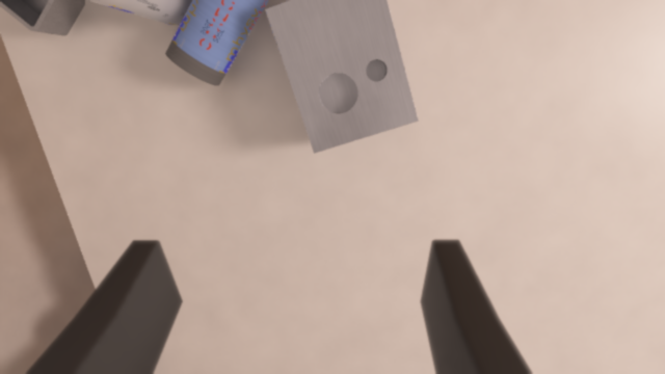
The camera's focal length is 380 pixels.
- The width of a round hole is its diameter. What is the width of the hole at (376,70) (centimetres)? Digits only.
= 1.8
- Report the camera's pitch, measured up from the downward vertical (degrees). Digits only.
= 16
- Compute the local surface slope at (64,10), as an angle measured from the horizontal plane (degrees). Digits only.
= 90
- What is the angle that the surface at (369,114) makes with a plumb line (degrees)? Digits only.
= 90
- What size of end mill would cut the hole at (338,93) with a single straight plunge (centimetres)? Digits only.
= 3.5
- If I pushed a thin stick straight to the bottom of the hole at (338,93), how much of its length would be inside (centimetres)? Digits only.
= 0.9
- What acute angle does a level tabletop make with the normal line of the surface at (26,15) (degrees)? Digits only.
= 1
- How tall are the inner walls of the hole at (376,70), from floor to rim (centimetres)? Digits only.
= 1.6
